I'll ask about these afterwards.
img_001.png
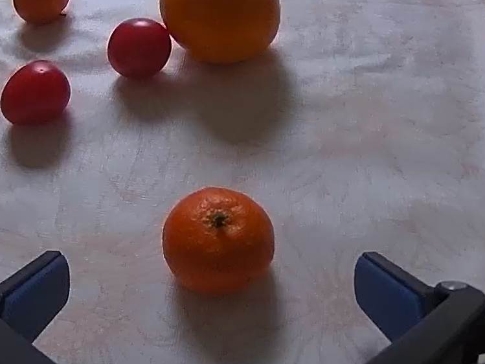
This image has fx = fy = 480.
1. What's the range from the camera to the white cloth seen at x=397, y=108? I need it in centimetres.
22.0cm.
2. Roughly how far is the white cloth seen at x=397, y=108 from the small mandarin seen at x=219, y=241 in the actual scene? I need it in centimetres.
Roughly 12.0cm.
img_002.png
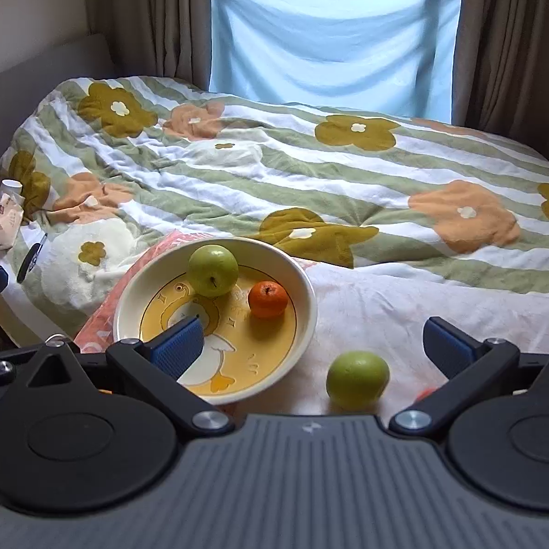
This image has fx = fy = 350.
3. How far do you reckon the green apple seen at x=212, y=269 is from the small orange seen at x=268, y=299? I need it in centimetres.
The distance is about 6.3cm.
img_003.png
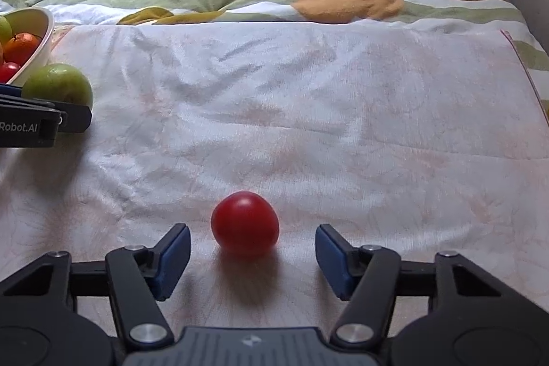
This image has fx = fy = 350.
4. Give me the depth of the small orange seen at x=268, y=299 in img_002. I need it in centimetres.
I'd estimate 32.5cm.
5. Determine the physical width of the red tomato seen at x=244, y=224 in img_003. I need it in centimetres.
I'd say 3.1cm.
